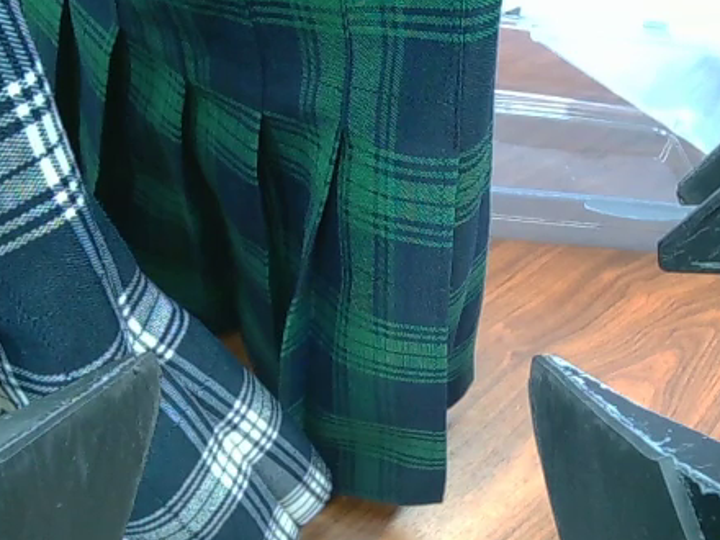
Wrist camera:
How far is the green cloth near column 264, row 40 beyond where the jaws currently end, along the gripper axis?
Approximately 0.176m
Estimate how far the green cloth sits to the left or right of the gripper tips.
Left 0.040m
